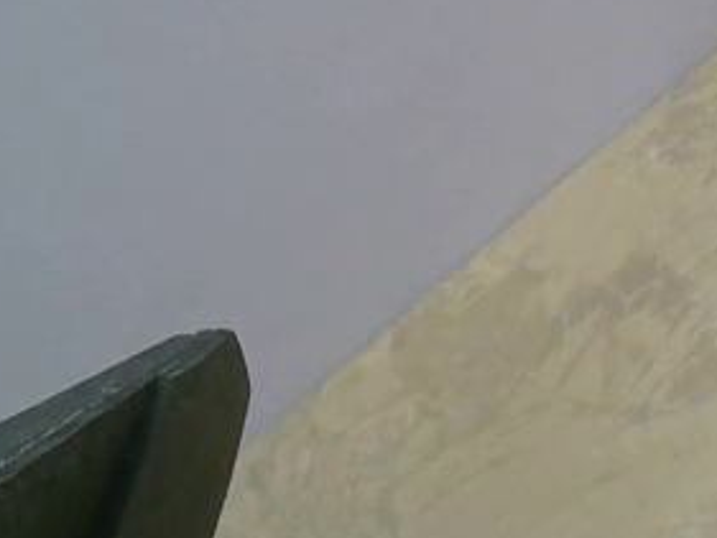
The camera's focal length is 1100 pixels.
The range from the camera to pixel (332, 291) is 0.678 m.
Measured from the camera, pixel (80, 322) is 0.634 m away.
Pixel (542, 62) lies at roughly 0.601 m from the camera.
For pixel (292, 337) versus pixel (3, 284), the deeper object is pixel (292, 337).
Pixel (618, 49) is at a depth of 0.609 m.
Seen from the camera, pixel (24, 345) lies at a depth of 0.634 m.
